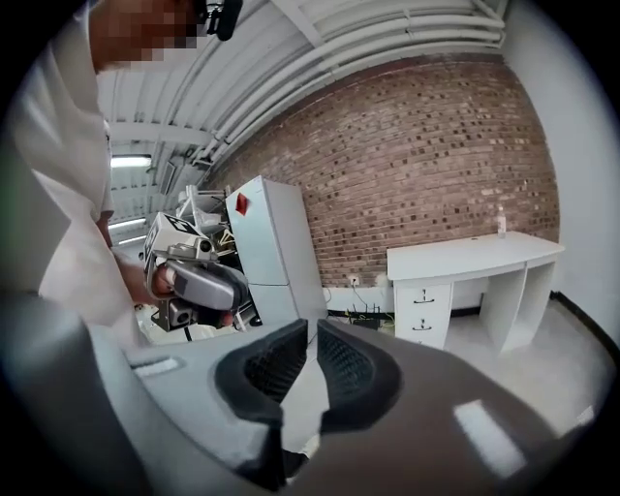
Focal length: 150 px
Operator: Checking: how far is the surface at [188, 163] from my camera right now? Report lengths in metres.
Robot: 1.893
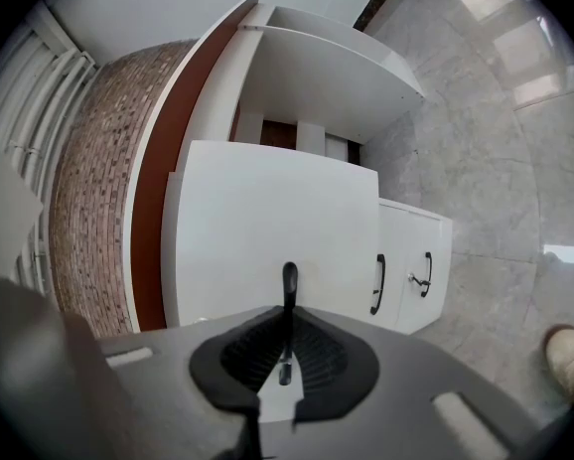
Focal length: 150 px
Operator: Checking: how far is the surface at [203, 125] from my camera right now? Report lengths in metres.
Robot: 0.213
